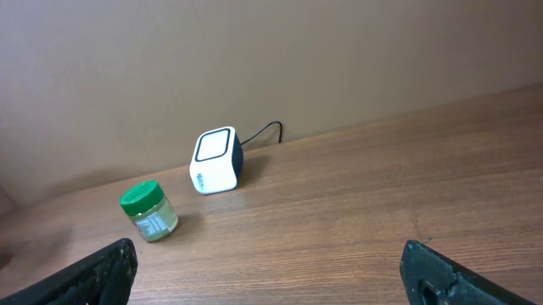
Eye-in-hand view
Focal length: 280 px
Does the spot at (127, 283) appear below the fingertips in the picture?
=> Yes
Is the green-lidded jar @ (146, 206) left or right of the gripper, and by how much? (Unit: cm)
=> Left by 19.3 cm
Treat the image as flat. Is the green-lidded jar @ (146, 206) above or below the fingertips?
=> Above
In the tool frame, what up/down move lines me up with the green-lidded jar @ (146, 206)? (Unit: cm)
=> Down by 18.4 cm
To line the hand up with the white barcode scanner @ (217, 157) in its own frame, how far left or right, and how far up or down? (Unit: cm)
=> Left by 10.0 cm, then down by 15.5 cm
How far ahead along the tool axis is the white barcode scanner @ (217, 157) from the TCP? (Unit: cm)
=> 39.7 cm
